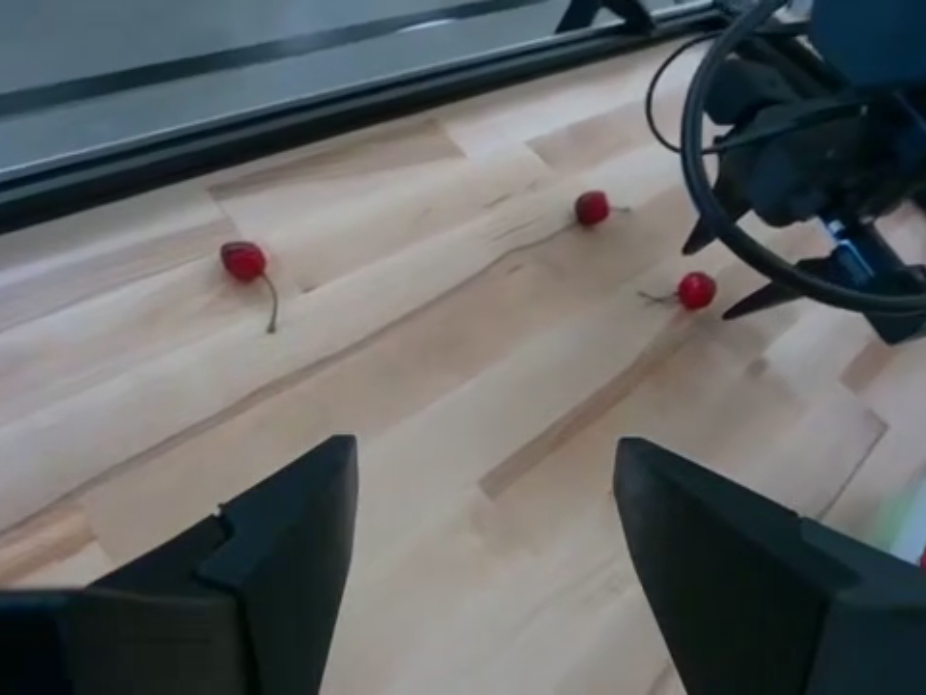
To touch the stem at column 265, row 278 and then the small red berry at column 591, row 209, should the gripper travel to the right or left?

right

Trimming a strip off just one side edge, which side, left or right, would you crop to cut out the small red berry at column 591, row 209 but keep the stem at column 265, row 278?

right

